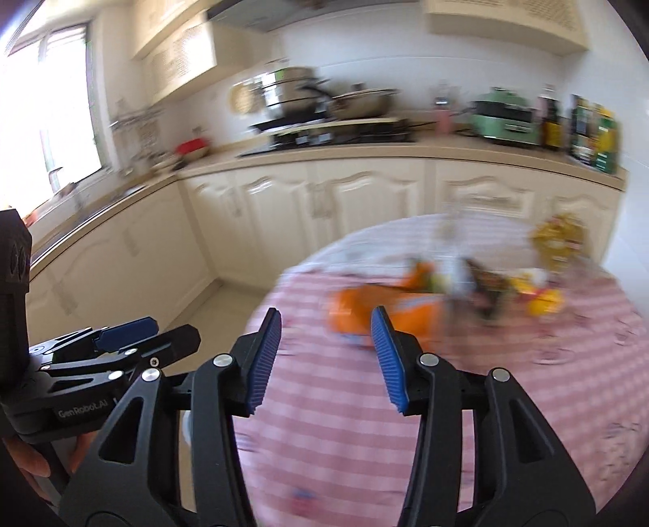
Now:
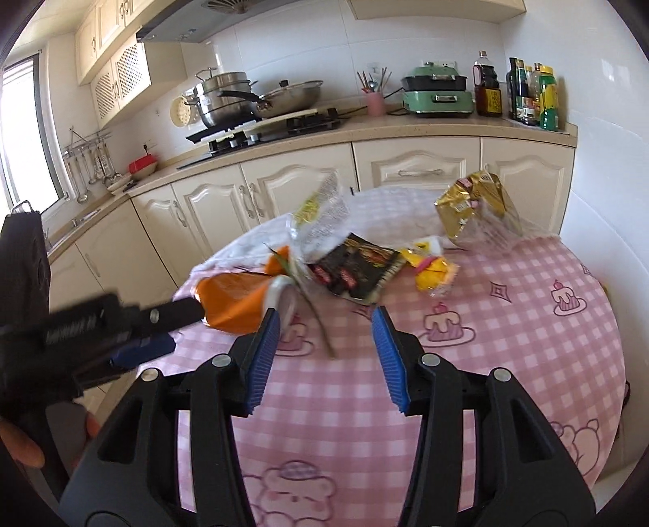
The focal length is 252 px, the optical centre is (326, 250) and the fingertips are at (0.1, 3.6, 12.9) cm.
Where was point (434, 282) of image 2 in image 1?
[542, 310]
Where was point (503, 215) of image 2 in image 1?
[587, 256]
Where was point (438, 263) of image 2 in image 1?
[546, 293]
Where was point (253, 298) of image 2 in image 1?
[415, 314]
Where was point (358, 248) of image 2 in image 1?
[474, 271]
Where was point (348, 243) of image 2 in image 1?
[465, 265]
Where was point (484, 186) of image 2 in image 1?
[576, 229]
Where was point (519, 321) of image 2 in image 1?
[595, 347]
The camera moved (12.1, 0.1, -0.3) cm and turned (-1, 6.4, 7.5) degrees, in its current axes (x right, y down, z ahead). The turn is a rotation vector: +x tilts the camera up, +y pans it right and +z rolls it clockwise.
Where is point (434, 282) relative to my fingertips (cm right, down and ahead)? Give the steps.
Same point in image 1: (542, 310)
Lens distortion: too large to triangulate
Depth by eye ≈ 22.1 cm
Right of the camera ≈ 10.3 cm
Down from the camera ≈ 3.1 cm
Offset = (right, down, depth) - fingertips = (10.3, 3.1, 22.1) - (0.1, 3.6, 12.9) = (10.2, -0.5, 9.2) cm
Between the fingers? no
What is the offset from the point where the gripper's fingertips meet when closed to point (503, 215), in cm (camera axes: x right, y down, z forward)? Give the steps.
Same point in image 1: (587, 256)
Lens distortion: too large to triangulate
Depth by eye ≈ 23.2 cm
Right of the camera ≈ 20.1 cm
Down from the camera ≈ -4.0 cm
Offset = (right, down, depth) - fingertips = (20.1, -4.0, 23.2) - (0.1, 3.6, 12.9) = (20.0, -7.6, 10.3) cm
Between the fingers? no
